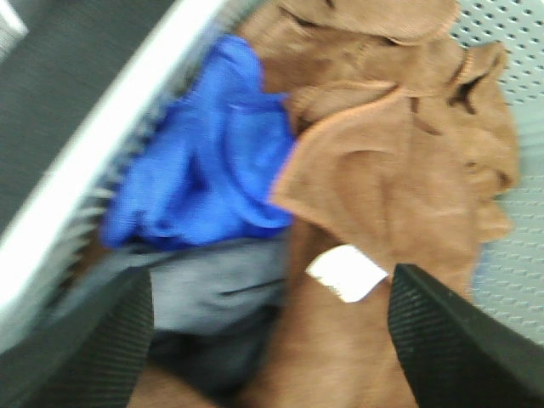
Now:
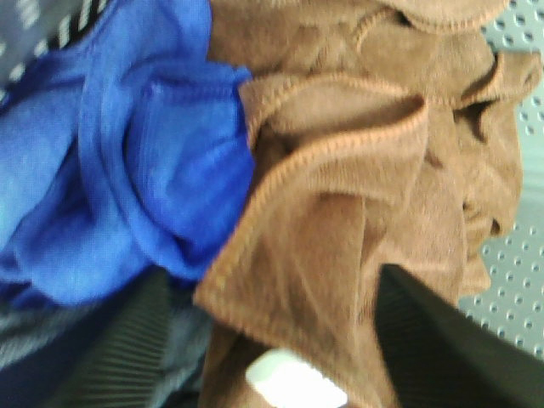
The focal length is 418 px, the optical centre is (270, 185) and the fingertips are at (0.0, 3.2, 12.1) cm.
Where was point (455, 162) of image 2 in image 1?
[454, 132]
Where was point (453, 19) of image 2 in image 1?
[421, 32]
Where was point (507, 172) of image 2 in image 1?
[501, 133]
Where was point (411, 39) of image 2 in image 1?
[401, 53]
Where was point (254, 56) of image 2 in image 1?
[290, 85]
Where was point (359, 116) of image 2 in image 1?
[359, 102]
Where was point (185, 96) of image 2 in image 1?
[251, 110]
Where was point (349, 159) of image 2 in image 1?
[356, 126]
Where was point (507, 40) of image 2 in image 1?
[476, 39]
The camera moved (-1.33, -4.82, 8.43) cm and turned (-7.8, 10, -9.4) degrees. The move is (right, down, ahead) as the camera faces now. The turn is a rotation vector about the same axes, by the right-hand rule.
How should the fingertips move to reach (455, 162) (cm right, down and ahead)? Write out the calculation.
Match in image 1: (454, 132)
Lens distortion: small
Without the rotation = (454, 132) rotated by (7.8, -10, 9.4) degrees = (386, 102)
Shift in x = 386 − 455 = -69 px
Pixels from centre = 386 − 270 = 116 px
Depth = (focal length × move right − pixels from centre × move ahead) / shift = (418 × (-1.33) − 116 × 8.43) / (-69) = (-555.94 − 977.88) / (-69) = -1533.82 / (-69) = 22.2 cm
Right of the camera = (x − centre x) × depth / focal length = (455 − 270) × 22.2 / 418 = 9.8 cm
Down from the camera = (y − centre y) × depth / focal length = (162 − 185) × 22.2 / 418 = -1.2 cm
Offset = (right, down, depth) − fingertips = (9.8, -1.2, 22.2) − (0.0, 3.2, 12.1) = (9.8, -4.4, 10.1) cm
Would the fingertips close on that exact spot? no
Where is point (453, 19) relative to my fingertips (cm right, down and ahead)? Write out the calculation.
Match in image 1: (421, 32)
Lens distortion: small
Without the rotation = (421, 32) rotated by (7.8, -10, 9.4) degrees = (376, -4)
Shift in x = 376 − 453 = -77 px
Pixels from centre = 376 − 270 = 106 px
Depth = (focal length × move right − pixels from centre × move ahead) / shift = (418 × (-1.33) − 106 × 8.43) / (-77) = (-555.94 − 893.58) / (-77) = -1449.52 / (-77) = 18.8 cm
Right of the camera = (x − centre x) × depth / focal length = (453 − 270) × 18.8 / 418 = 8.2 cm
Down from the camera = (y − centre y) × depth / focal length = (19 − 185) × 18.8 / 418 = -7.5 cm
Offset = (right, down, depth) − fingertips = (8.2, -7.5, 18.8) − (0.0, 3.2, 12.1) = (8.2, -10.7, 6.7) cm
Would the fingertips close on that exact spot? no
